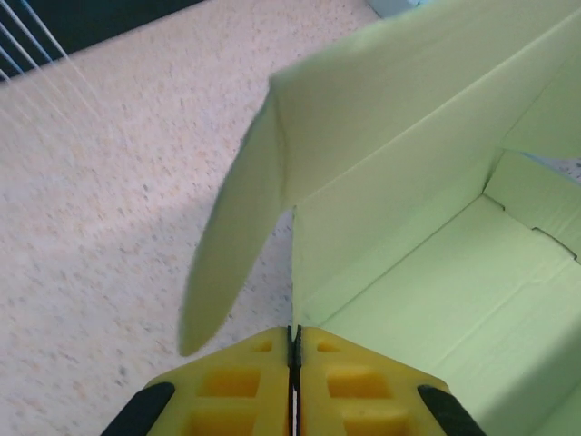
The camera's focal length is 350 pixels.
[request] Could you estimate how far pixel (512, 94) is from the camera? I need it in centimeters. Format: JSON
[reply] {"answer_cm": 13.8}
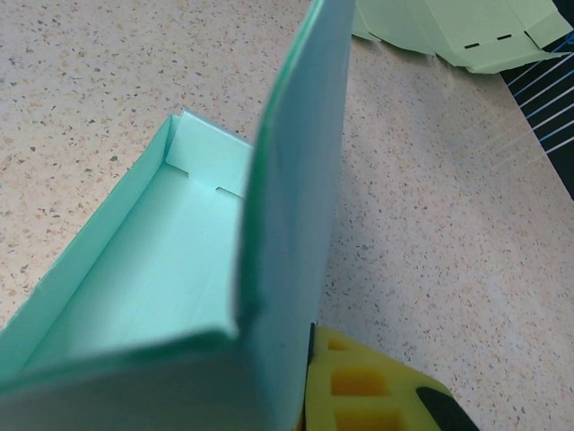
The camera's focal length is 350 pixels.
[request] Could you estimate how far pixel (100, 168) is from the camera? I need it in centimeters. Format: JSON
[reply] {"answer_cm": 20.1}
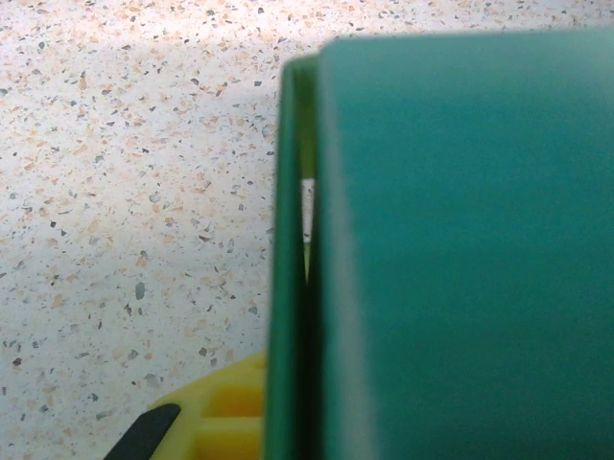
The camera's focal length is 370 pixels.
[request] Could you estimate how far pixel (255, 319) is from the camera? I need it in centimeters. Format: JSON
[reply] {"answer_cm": 12.0}
